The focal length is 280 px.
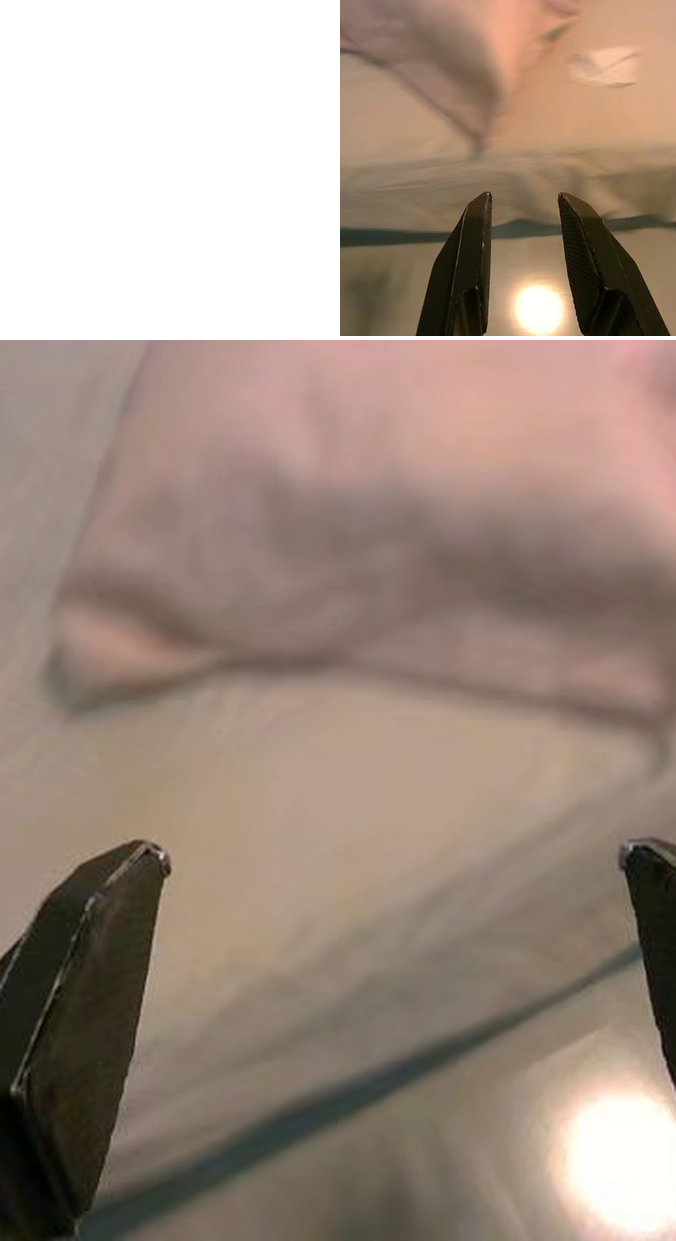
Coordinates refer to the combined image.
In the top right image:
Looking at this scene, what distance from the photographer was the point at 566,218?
0.330 ft

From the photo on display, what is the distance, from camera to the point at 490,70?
31.4cm

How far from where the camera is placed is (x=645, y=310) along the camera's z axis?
63 mm

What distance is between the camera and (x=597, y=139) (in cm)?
39.3

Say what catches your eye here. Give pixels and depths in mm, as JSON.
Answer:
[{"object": "crumpled white scrap", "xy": [606, 66], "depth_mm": 444}]

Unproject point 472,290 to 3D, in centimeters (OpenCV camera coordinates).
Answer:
(-0.8, 2.9, 6.7)

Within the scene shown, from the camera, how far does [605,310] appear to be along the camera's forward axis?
7.1 cm

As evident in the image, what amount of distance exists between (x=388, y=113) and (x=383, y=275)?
0.584 meters

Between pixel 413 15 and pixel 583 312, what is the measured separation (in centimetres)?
37.3

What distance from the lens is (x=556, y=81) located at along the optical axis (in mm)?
425

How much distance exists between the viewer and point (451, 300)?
0.065 m

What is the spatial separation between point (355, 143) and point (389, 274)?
1.796 ft

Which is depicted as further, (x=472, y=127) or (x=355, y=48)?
(x=355, y=48)

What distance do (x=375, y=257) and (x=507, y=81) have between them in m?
0.716

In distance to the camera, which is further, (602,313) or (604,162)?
(604,162)

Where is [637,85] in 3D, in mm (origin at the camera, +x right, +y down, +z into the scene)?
(199, -128, 438)

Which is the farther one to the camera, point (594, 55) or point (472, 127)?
point (594, 55)

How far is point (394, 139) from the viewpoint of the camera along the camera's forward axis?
1.249 feet
